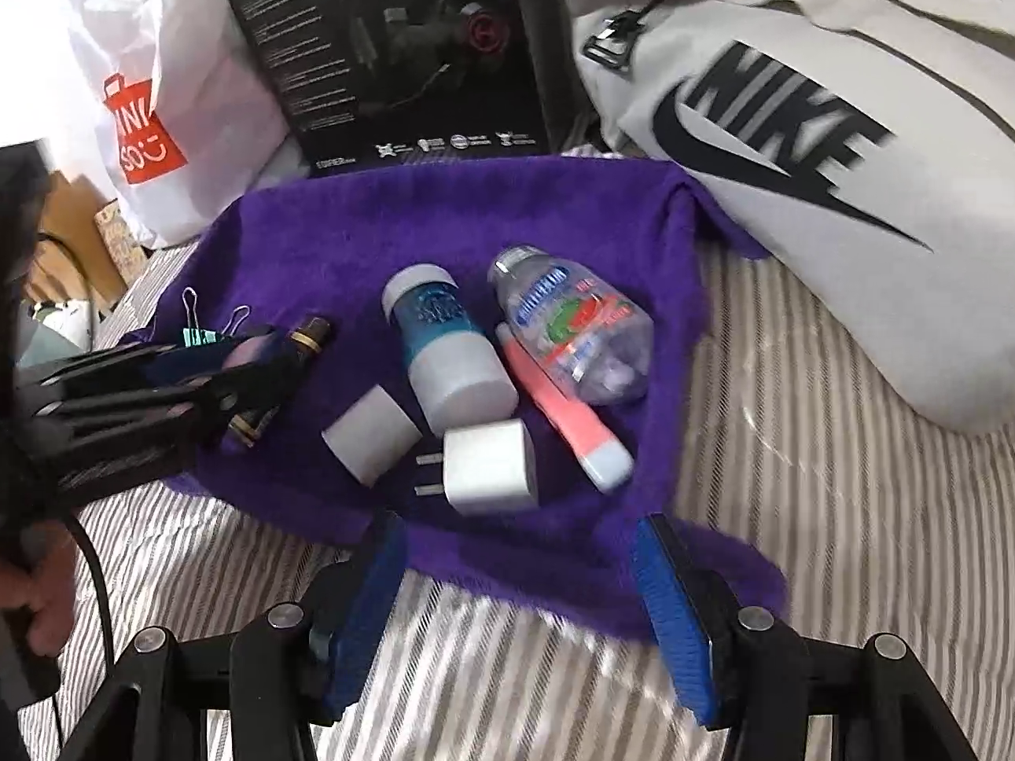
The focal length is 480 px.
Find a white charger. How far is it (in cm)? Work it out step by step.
Position in the image: (487, 461)
Edge pixels: (471, 427), (478, 514)
Span in the image = √((478 − 471)² + (514 − 427)²) = 87 px
Physical span ≈ 3.0 cm
Distance = focal length × physical span ÷ span in the image = 480 × 3.0 ÷ 87 = 16.6 cm
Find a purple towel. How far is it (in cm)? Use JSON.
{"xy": [303, 248], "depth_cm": 29.6}
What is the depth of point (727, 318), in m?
0.207
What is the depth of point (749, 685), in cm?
5.8
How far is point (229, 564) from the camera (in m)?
0.191
